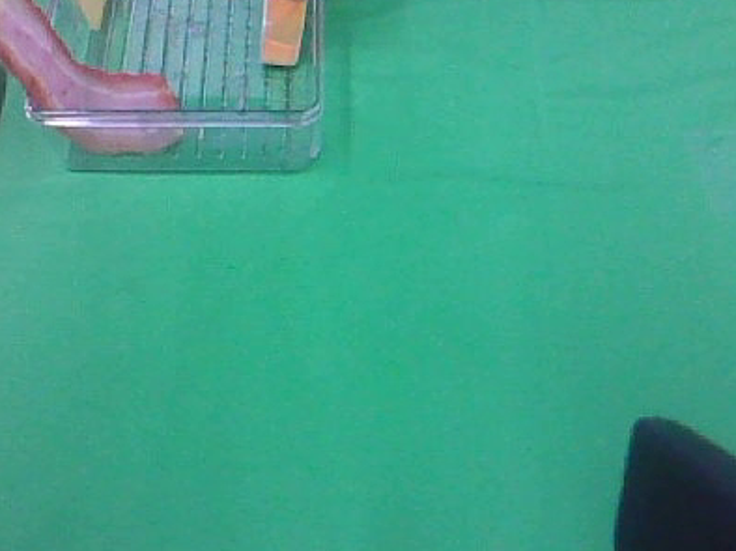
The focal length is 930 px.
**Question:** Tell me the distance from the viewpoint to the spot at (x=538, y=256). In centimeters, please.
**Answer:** 41.3

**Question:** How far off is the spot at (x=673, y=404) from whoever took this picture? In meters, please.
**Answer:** 0.384

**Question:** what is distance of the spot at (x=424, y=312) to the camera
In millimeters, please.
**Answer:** 398

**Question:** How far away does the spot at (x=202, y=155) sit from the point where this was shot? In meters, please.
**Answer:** 0.419

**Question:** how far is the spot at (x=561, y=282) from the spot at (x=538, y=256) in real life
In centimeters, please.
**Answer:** 1.5

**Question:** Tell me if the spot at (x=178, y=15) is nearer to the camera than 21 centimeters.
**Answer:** No

